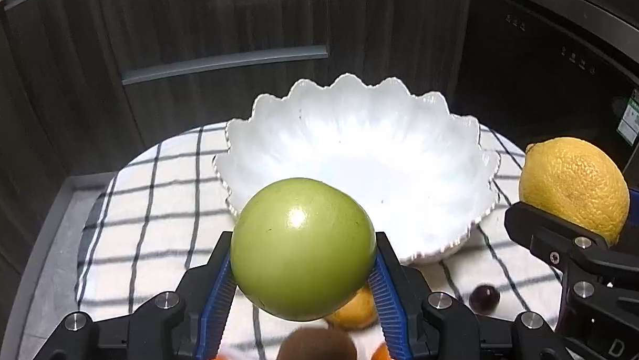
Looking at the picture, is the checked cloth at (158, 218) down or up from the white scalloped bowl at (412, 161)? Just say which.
down
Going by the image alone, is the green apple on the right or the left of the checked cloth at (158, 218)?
right
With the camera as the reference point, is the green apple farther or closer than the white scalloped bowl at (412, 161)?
closer
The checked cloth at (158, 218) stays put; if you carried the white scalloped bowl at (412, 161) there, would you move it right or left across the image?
left
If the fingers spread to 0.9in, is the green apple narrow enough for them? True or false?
False
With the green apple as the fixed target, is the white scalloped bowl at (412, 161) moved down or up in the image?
down
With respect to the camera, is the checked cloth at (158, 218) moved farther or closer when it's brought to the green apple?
closer
